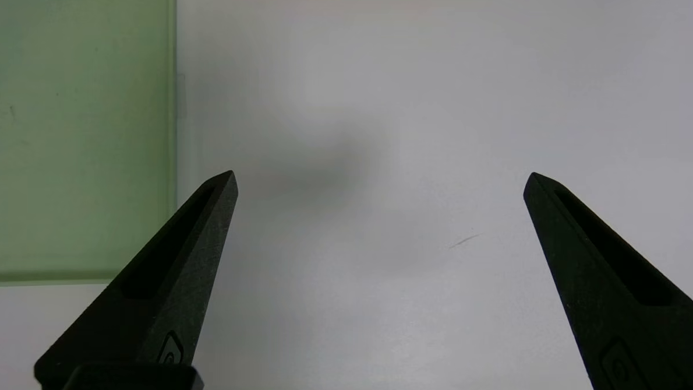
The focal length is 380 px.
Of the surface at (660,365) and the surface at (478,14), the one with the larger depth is the surface at (478,14).
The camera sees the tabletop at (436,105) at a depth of twenty-eight centimetres.
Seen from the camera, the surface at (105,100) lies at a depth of twenty-six centimetres.
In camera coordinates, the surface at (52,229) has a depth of twenty-five centimetres.
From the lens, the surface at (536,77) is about twenty-eight centimetres away.
